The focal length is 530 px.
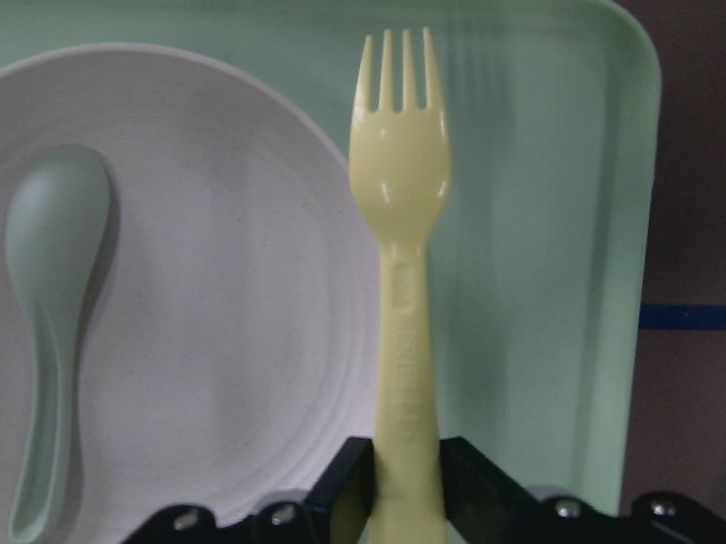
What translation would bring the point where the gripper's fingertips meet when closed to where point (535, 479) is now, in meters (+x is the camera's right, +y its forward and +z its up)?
(0.055, 0.046, -0.023)

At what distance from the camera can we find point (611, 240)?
206 mm

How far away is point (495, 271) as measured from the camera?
20.7 cm

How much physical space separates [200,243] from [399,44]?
106 millimetres

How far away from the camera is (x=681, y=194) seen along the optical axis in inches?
8.08

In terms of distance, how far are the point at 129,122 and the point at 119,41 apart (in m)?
0.04

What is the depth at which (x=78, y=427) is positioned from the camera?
0.21 meters

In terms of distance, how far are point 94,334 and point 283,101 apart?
0.12 meters

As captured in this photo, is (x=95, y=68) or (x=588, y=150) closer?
(x=95, y=68)

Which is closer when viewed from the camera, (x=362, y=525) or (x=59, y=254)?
(x=362, y=525)

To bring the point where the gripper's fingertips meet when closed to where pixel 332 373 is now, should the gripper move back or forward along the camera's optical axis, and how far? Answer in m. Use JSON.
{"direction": "forward", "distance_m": 0.047}

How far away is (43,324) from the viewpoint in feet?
0.68

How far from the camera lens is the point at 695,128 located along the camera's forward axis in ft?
0.67

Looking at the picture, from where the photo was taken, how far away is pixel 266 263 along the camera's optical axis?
208 millimetres

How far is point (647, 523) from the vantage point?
0.10m

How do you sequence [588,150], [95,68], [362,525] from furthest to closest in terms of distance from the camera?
[588,150] → [95,68] → [362,525]

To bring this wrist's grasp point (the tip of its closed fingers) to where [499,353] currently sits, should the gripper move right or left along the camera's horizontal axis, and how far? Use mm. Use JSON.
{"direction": "right", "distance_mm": 41}

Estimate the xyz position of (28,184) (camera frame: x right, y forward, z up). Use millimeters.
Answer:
(-130, 203, 35)

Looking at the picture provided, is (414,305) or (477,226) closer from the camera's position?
(414,305)

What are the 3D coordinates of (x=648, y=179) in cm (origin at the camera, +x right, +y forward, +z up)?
(11.0, 20.4, 3.7)

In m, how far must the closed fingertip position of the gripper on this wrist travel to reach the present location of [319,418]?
0.06

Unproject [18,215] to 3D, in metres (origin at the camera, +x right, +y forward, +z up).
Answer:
(-0.135, 0.204, 0.023)

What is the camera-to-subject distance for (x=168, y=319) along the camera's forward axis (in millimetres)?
209

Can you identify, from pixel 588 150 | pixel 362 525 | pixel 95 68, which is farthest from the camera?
pixel 588 150

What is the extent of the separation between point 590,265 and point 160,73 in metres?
0.18

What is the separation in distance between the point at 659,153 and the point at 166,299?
20.2cm
